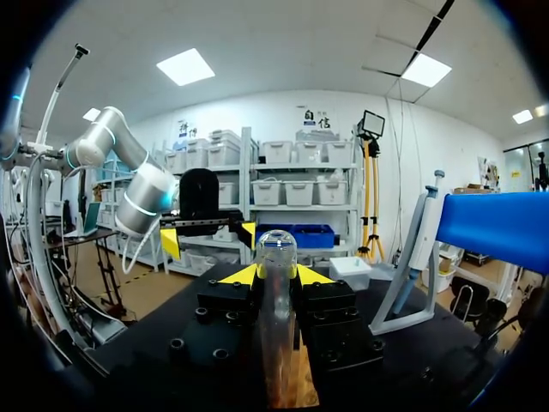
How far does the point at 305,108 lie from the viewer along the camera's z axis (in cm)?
231.3

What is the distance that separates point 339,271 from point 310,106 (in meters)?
2.418

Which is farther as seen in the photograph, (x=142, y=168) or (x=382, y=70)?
(x=382, y=70)

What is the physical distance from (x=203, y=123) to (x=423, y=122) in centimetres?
363.0

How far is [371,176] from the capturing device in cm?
210.3

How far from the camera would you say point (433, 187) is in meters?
0.180

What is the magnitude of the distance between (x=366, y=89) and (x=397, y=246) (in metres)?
2.345

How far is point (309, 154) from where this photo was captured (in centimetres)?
181.0

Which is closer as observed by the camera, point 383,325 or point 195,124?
point 383,325

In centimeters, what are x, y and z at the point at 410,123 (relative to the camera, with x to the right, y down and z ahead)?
(210.9, -123.1, 212.3)

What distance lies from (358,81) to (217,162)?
7.150ft

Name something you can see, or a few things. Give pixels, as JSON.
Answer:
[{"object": "test tube", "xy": [277, 249]}]

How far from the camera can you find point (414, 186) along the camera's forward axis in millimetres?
2115

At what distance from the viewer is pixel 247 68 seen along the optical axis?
1.822 metres

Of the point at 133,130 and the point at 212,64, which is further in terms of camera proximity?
the point at 133,130

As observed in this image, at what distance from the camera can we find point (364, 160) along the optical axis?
1697 millimetres

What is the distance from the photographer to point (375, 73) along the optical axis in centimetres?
167.6

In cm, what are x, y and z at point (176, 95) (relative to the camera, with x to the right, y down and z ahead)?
(-162.9, -167.1, 220.0)
